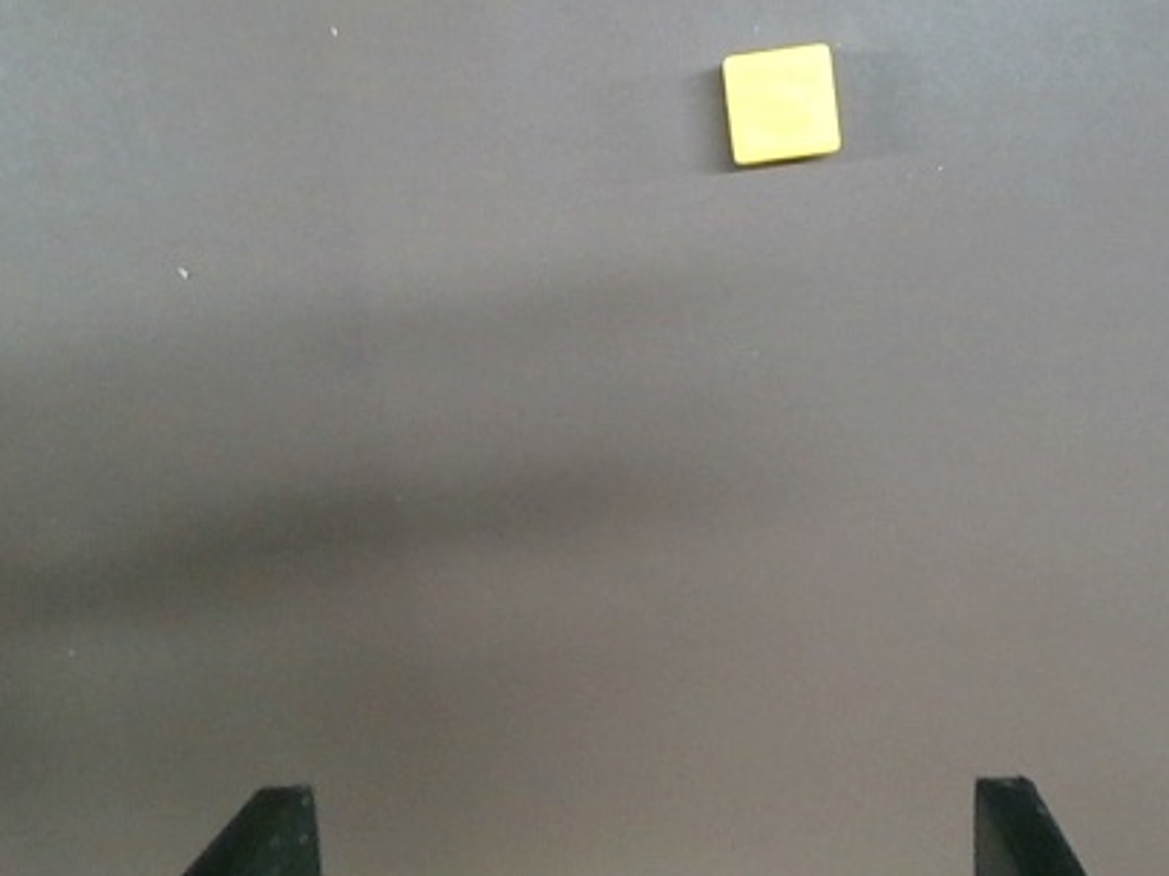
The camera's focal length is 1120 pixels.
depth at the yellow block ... 52.6cm
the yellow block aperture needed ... 5.0cm
